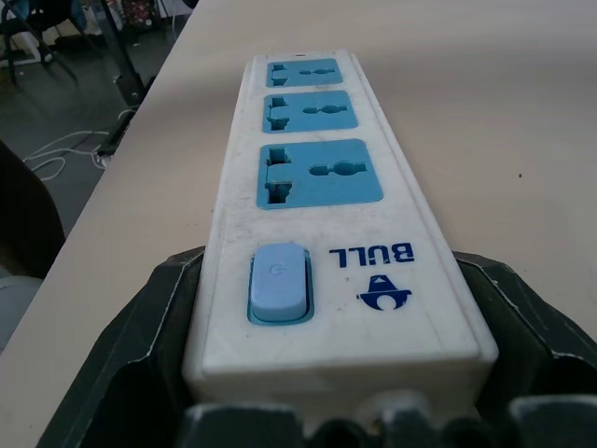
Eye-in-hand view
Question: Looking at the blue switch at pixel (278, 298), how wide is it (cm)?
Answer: 1.1 cm

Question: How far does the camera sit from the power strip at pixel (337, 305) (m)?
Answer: 0.069 m

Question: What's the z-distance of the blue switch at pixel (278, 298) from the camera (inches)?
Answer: 2.7 in

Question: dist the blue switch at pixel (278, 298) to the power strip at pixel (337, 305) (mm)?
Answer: 11 mm

